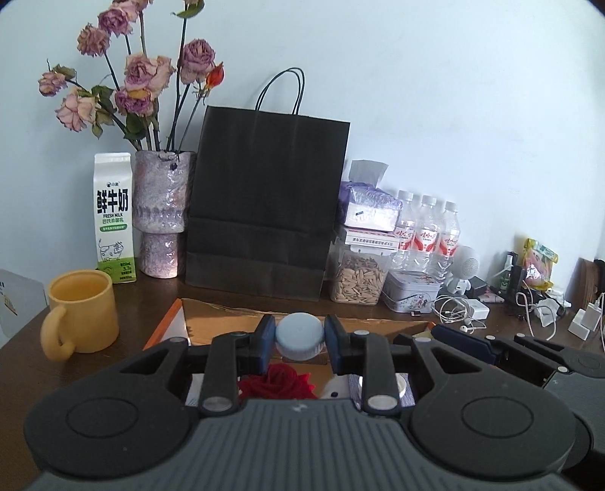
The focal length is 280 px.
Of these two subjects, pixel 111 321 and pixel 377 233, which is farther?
pixel 377 233

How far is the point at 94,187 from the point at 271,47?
438mm

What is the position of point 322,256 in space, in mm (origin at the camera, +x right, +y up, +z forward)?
(38, -7, 497)

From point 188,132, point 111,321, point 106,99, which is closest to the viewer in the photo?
point 111,321

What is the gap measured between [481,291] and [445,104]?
0.477m

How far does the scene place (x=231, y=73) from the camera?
487mm

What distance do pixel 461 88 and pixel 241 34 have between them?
0.526 meters

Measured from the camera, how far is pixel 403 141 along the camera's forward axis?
0.555 m

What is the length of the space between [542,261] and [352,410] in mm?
955

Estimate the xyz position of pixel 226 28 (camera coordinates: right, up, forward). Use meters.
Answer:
(-0.159, 0.481, 0.450)

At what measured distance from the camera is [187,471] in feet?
0.118

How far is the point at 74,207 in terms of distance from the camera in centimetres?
53.8

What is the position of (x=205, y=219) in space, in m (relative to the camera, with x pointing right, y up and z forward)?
(-0.166, 0.057, 0.473)

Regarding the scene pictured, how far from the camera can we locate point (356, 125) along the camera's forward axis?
540 millimetres

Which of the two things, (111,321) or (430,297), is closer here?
(111,321)

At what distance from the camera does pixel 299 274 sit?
0.507 meters

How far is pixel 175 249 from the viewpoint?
1.644 feet

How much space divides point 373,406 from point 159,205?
18.93 inches

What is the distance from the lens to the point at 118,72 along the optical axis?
44.3cm

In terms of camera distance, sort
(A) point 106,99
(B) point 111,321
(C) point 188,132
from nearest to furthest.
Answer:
(B) point 111,321 → (A) point 106,99 → (C) point 188,132

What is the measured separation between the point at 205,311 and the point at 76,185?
0.541 m

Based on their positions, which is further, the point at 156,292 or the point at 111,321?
the point at 156,292

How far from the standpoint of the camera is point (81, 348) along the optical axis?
0.838ft
